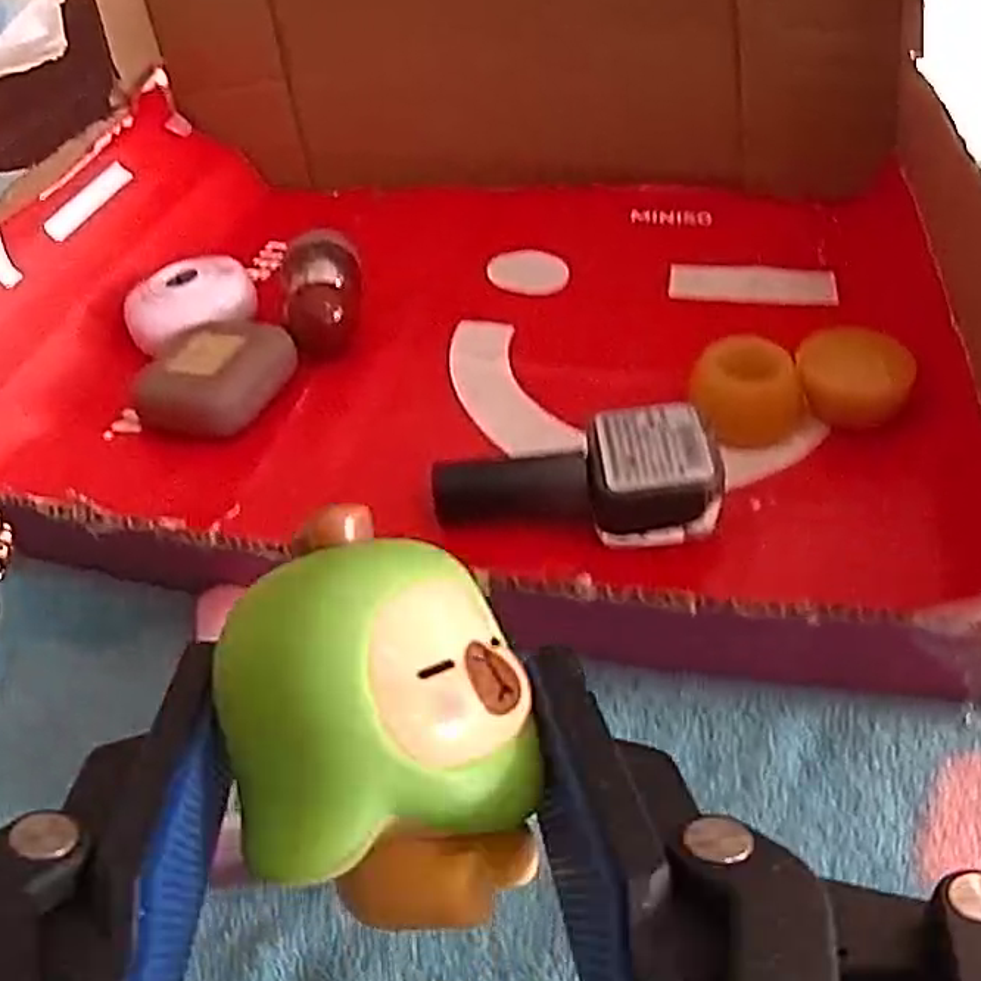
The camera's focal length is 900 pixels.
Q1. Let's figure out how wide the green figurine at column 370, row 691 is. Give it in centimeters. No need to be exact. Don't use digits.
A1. three centimetres

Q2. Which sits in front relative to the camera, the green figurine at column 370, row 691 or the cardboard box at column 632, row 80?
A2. the green figurine

